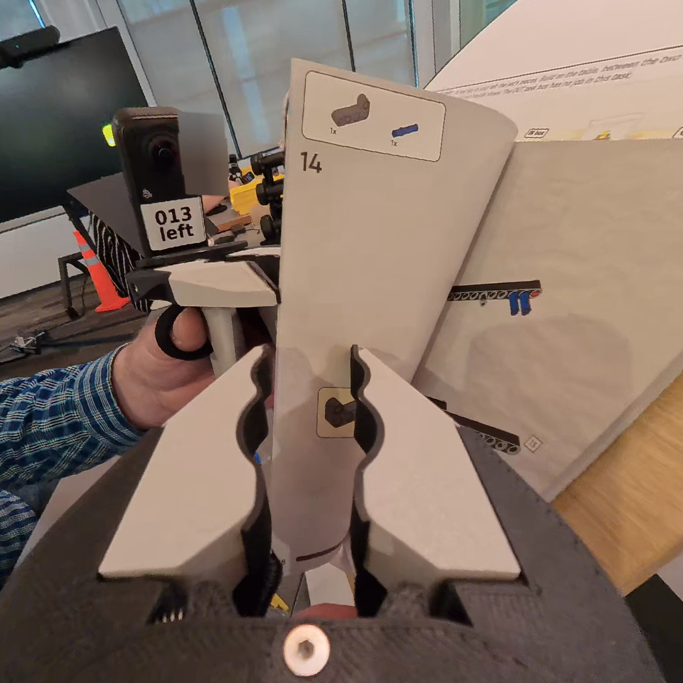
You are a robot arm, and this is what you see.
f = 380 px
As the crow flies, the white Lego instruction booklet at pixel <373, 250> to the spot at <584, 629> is 13 cm.
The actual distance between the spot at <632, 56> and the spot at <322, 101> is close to 14 cm.
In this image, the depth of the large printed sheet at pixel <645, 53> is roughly 18 cm.
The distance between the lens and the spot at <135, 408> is 28 cm.
